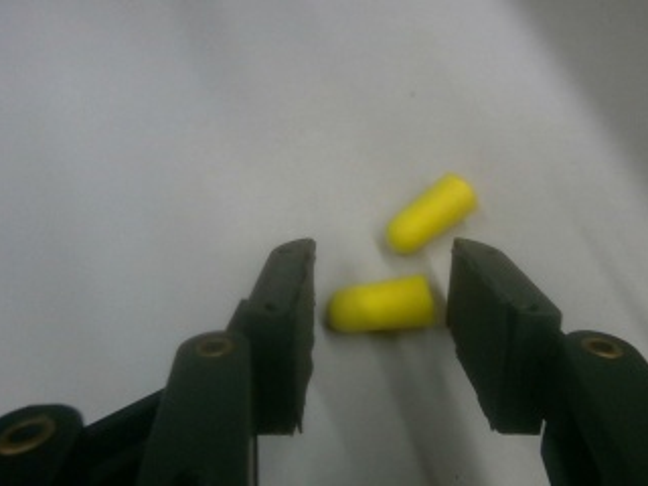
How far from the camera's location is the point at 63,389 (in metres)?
0.106

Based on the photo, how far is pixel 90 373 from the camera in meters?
0.107

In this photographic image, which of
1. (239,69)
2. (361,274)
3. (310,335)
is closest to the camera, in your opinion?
(310,335)

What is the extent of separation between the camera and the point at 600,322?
11.1cm

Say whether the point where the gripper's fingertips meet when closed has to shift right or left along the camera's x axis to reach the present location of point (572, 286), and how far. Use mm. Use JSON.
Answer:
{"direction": "right", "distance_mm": 53}

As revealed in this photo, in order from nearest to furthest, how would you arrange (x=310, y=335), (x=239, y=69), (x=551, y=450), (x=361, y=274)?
(x=551, y=450) → (x=310, y=335) → (x=361, y=274) → (x=239, y=69)

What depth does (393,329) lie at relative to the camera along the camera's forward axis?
110mm

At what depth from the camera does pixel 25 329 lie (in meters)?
0.111

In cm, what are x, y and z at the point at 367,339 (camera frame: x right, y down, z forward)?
(1.1, 2.4, 11.0)

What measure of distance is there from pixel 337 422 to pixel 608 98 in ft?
0.425

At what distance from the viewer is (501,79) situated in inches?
5.46

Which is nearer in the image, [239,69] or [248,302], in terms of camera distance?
[248,302]

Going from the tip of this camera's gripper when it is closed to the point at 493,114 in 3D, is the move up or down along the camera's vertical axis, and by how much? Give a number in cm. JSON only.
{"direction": "up", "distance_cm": 4.6}

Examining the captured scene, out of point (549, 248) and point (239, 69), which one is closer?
point (549, 248)

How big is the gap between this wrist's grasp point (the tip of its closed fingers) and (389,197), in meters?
0.023

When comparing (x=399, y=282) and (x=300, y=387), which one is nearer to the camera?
(x=300, y=387)

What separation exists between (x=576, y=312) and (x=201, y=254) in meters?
0.100

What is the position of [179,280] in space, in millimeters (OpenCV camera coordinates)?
(-37, 10, 115)

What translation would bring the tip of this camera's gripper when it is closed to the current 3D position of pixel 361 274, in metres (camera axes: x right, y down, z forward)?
(-0.004, 0.002, 0.004)

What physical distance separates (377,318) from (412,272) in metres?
0.020

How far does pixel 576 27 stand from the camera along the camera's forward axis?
0.482ft

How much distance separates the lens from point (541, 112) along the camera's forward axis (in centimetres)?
13.4

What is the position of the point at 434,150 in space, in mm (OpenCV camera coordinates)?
(33, -27, 129)

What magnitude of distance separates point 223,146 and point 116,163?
0.100 ft

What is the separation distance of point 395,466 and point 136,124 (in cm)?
11.7

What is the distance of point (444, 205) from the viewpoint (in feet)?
0.361

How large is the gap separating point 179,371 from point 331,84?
105 mm
